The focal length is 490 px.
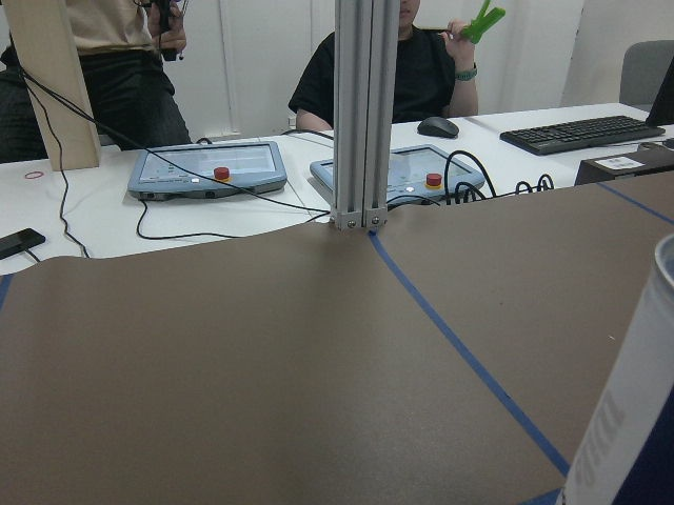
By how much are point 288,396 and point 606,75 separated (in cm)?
247.3

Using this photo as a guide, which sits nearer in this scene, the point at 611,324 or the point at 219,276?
the point at 611,324

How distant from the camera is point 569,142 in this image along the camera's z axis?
3.908ft

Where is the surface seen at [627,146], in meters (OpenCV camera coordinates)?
(0.724, -0.270, 1.218)

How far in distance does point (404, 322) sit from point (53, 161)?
0.923 metres

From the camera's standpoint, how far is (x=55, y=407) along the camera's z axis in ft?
1.225

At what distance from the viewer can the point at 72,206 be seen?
0.909 metres

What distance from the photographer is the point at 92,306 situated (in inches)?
18.91

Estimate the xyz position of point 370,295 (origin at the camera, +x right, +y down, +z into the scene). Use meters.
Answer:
(0.034, 0.042, 0.502)

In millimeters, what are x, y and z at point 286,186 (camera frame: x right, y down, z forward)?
(-102, -138, 990)

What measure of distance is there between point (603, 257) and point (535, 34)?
6.954 ft

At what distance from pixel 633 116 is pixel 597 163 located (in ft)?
2.214

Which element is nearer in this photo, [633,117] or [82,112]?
[82,112]

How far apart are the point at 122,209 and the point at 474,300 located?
26.93 inches

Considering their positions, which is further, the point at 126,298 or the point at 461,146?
the point at 461,146

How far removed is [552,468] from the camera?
1.091 feet

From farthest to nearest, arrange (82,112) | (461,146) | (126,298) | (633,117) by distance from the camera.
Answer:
1. (633,117)
2. (461,146)
3. (82,112)
4. (126,298)

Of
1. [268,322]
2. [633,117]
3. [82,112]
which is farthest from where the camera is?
[633,117]

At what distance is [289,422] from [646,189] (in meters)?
0.665

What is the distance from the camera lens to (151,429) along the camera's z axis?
1.173 feet

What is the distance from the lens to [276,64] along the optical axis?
238.7 centimetres

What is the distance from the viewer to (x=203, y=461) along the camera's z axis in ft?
1.102

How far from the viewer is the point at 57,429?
356 millimetres
